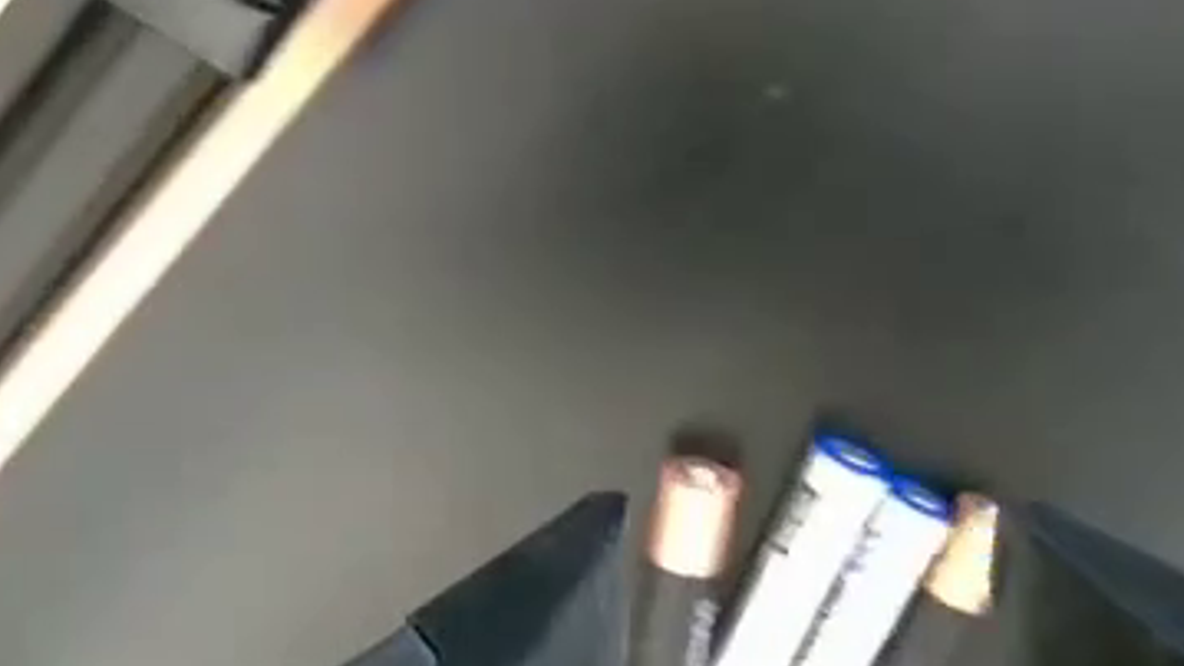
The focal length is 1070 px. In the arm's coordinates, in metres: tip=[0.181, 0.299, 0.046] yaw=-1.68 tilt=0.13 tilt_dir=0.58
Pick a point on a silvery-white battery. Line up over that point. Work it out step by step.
Silvery-white battery: at (836, 489)
Going straight down, the gripper lands at: (816, 447)
Gap right in the picture ≈ 0.003 m
Gap up in the picture ≈ -0.006 m
Picture right, in the arm's axes = (cos(yaw), sin(yaw)) = (cos(-1.68), sin(-1.68)) = (-0.109, -0.994)
Picture up, in the arm's axes = (-sin(yaw), cos(yaw)) = (0.994, -0.109)
Move = gap right · picture right + gap up · picture up = 0.003 · (-0.109, -0.994) + (-0.006) · (0.994, -0.109) = (-0.006, -0.002) m
New position = tip + move = (0.181, 0.299) + (-0.006, -0.002) = (0.175, 0.297) m
Length of the move = √((-0.006)² + (-0.002)²) = 0.006 m
Lined up before moving (within 0.02 m)? 0.006 < 0.02, so yes
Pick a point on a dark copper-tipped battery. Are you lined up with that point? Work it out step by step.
Dark copper-tipped battery: at (697, 486)
Going straight down, the gripper lands at: (816, 447)
Gap right in the picture ≈ -0.015 m
Gap up in the picture ≈ -0.006 m
Picture right, in the arm's axes = (cos(yaw), sin(yaw)) = (cos(-1.68), sin(-1.68)) = (-0.109, -0.994)
Picture up, in the arm's axes = (-sin(yaw), cos(yaw)) = (0.994, -0.109)
Move = gap right · picture right + gap up · picture up = -0.015 · (-0.109, -0.994) + (-0.006) · (0.994, -0.109) = (-0.004, 0.016) m
New position = tip + move = (0.181, 0.299) + (-0.004, 0.016) = (0.177, 0.315) m
Length of the move = √((-0.004)² + 0.016²) = 0.016 m
Lined up (within 0.02 m)? 0.016 < 0.02, so yes
